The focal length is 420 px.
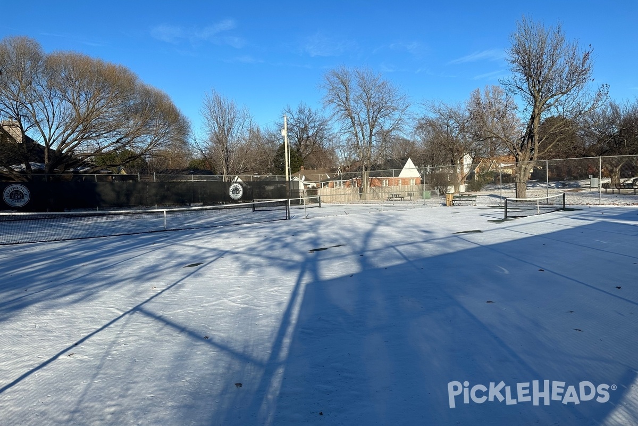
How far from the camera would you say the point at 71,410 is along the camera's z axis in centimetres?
374

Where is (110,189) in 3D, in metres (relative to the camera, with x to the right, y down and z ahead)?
(-12.78, -1.45, 25.55)

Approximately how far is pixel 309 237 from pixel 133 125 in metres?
27.0

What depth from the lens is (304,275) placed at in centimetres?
875

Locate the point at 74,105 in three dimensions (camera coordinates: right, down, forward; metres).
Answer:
(-19.36, -8.49, 32.97)

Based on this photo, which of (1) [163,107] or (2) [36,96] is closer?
(2) [36,96]

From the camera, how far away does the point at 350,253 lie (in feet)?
36.4

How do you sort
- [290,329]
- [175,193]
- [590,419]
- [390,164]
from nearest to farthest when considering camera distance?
[590,419] → [290,329] → [175,193] → [390,164]

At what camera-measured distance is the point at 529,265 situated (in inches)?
339

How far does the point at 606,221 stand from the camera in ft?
49.0

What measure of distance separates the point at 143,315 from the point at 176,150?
39.1 m

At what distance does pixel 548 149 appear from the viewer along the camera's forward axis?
2944 cm

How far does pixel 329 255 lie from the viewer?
10.9 metres

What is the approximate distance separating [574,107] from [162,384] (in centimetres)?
3266

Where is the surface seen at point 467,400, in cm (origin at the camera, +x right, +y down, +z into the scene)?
(132, 166, 370)

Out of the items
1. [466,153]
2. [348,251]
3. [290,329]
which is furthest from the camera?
[466,153]

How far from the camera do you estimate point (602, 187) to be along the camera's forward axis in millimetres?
31062

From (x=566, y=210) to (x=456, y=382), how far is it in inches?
749

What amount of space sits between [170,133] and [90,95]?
28.4ft

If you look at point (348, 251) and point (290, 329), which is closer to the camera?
point (290, 329)

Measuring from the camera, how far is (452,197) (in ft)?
93.0

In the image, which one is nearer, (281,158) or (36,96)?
(36,96)

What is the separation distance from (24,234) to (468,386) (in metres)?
19.4
